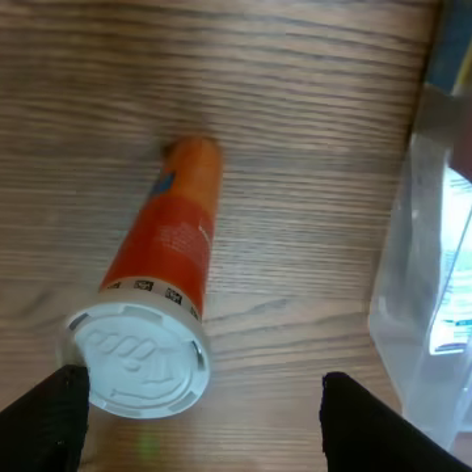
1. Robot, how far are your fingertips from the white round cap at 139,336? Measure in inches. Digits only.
0.8
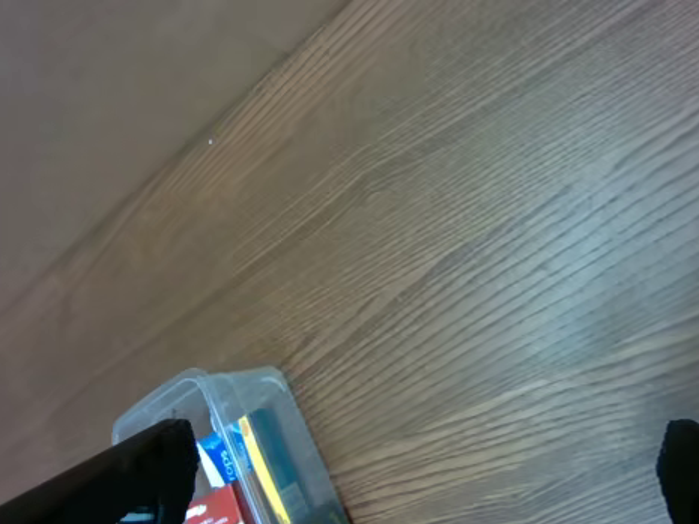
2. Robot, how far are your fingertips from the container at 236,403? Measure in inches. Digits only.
14.5
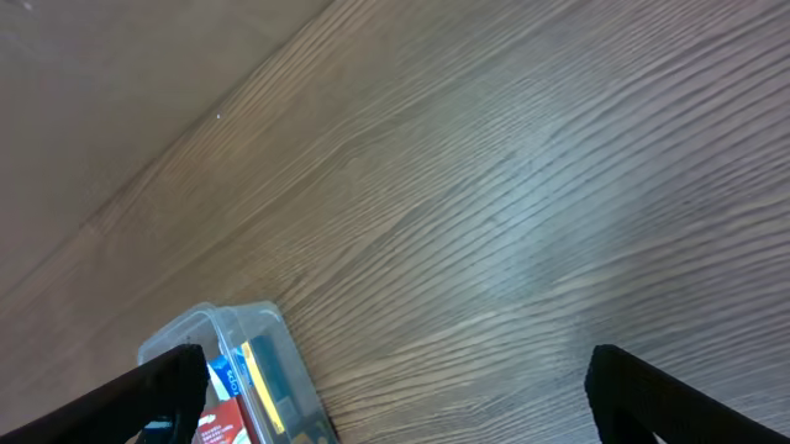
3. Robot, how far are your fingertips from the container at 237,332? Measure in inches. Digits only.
14.5
